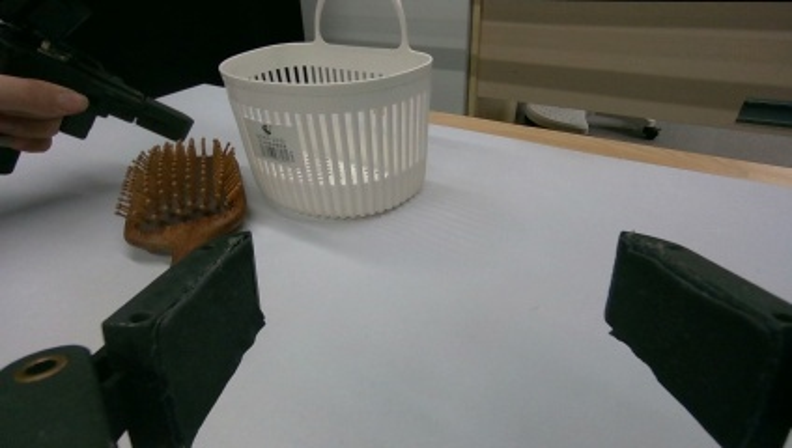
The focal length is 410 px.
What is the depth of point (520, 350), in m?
0.20
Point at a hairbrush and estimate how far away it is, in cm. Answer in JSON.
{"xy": [182, 206], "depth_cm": 28.1}
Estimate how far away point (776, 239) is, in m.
0.26
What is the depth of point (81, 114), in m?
0.31
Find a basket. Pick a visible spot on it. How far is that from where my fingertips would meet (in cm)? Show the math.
Where the fingertips would meet: pixel (427, 247), depth ≈ 11.2 cm
Basket: pixel (327, 99), depth ≈ 24.6 cm
Forward = object depth - fingertip depth = 24.6 - 11.2 = 13.4 cm
Right of the fingertips ≈ -5.0 cm
Down from the fingertips ≈ -8.2 cm
Distance = √(forward² + right² + down²) = √(13.4² + (-5.0)² + (-8.2)²) = 16.5 cm
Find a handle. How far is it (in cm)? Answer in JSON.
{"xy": [318, 27], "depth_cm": 34.4}
